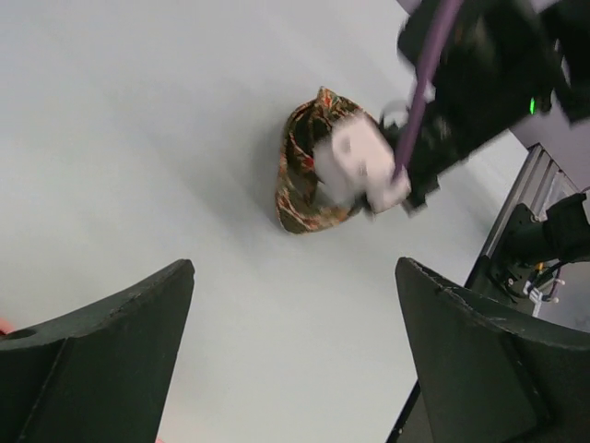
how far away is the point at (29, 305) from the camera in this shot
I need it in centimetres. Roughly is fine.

About 29 cm.

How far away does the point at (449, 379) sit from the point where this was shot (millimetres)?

About 96 mm.

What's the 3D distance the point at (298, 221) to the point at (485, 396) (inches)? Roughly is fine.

About 13 in.

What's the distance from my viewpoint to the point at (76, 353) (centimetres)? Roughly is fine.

About 7 cm.

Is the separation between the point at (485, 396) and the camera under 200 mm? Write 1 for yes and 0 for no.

1

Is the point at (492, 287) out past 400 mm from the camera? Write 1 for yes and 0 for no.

1

